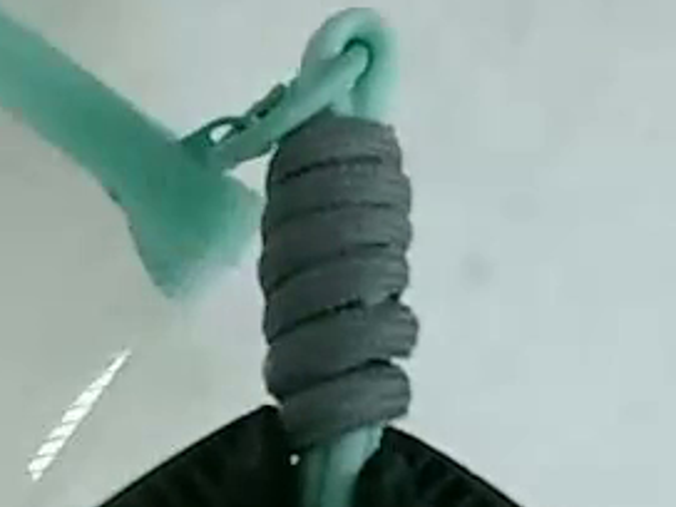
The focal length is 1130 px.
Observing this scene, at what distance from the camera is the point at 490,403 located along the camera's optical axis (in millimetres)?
286

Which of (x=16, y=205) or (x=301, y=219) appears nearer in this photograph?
(x=301, y=219)

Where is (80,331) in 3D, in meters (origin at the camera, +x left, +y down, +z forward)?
(0.055, 0.017, 0.242)

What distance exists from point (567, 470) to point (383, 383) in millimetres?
184

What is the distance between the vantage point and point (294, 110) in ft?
0.455

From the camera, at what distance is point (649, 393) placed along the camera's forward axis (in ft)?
1.004

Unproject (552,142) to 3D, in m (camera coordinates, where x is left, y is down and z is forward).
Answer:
(-0.055, -0.028, 0.290)

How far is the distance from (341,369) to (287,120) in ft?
0.108

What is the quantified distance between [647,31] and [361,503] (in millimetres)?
215

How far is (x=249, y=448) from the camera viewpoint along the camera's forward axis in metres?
0.122

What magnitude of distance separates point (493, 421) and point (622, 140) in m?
0.082

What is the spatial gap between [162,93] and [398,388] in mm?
140

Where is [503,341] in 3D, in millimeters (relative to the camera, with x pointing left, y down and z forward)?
(-42, 22, 286)

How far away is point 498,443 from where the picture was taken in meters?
0.287

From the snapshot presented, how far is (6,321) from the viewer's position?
0.235m

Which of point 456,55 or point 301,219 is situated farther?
point 456,55

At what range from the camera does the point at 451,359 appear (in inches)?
11.05

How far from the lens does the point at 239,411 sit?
26.0cm

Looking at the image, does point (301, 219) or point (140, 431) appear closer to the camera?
point (301, 219)

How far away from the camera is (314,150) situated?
13.3 centimetres
